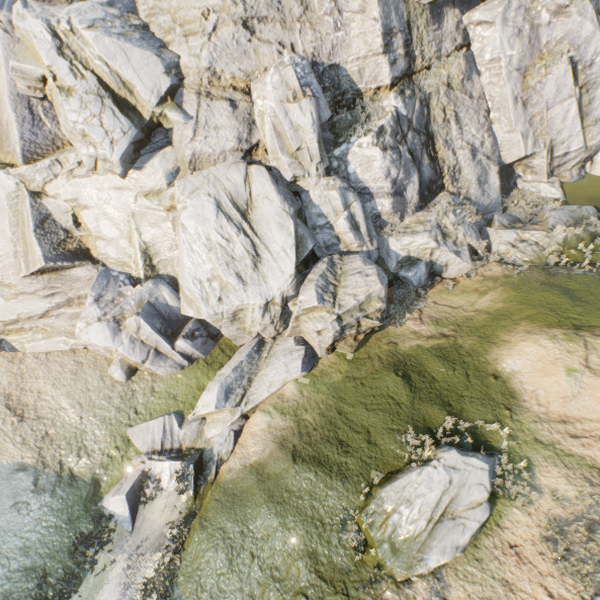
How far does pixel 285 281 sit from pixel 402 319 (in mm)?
4786

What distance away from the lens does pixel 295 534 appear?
8815 millimetres

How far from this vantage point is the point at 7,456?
11.4 meters

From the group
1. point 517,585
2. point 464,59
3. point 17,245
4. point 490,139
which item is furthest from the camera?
point 490,139

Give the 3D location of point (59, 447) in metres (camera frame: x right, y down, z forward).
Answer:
(-8.85, 5.43, 11.61)

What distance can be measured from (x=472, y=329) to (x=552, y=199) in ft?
28.6

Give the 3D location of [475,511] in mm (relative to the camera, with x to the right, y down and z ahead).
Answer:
(4406, 5338, 8165)

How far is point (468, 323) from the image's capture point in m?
11.8

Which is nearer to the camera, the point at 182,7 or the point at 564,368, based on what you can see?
the point at 564,368

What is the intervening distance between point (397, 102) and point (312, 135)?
403cm

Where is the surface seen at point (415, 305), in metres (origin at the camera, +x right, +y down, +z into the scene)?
(4.50, 0.21, 12.76)

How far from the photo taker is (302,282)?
489 inches

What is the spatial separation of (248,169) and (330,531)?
40.5ft

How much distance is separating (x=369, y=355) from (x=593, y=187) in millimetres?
13971

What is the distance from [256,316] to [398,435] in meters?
6.27

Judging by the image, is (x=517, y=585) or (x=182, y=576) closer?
(x=517, y=585)

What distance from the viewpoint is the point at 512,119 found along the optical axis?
46.4ft

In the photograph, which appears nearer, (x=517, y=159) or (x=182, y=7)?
(x=182, y=7)

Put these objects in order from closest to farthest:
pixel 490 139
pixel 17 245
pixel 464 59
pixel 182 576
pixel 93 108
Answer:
pixel 182 576, pixel 93 108, pixel 17 245, pixel 464 59, pixel 490 139

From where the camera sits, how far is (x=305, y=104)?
37.4ft

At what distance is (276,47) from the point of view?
12312mm

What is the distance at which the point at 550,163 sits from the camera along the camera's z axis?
1549 cm

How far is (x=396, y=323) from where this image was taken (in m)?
12.4
